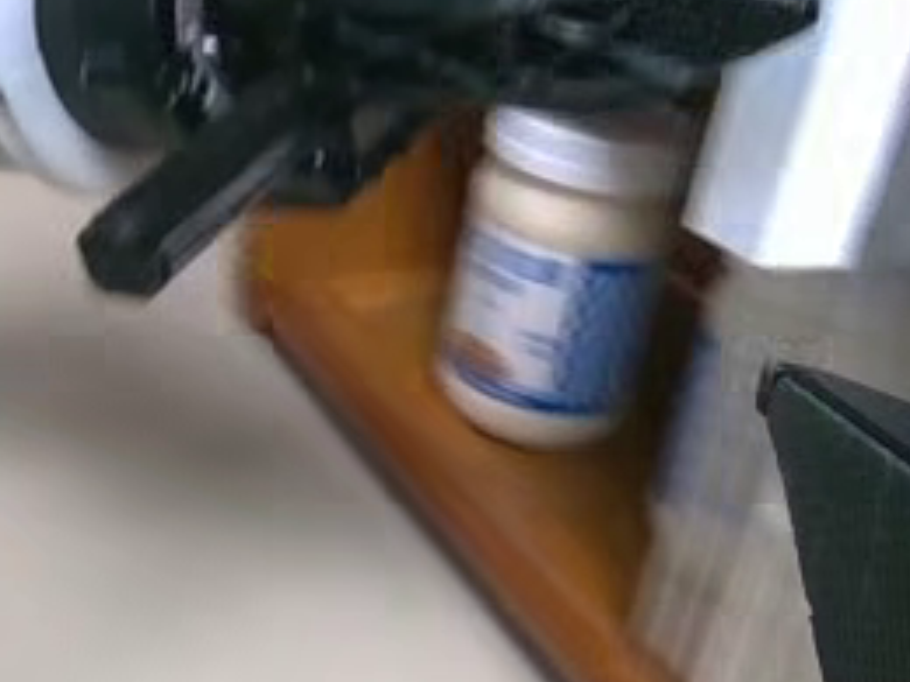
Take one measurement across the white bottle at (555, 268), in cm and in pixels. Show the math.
Actual size ~ 5.4 cm
Edge pixels: (461, 249), (660, 291)
Size in the image = sqrt((660 - 461)**2 + (291 - 249)**2) = 203 px
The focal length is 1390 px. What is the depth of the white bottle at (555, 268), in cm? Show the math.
Distance from the camera = focal length * actual size / size in the image = 1390 * 5.4 / 203 = 37.0 cm
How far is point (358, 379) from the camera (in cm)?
42.3
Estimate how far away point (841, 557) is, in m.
0.10
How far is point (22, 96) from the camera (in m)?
0.25
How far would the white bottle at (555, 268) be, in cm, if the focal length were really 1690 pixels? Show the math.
Distance from the camera = focal length * actual size / size in the image = 1690 * 5.4 / 203 = 45.0 cm
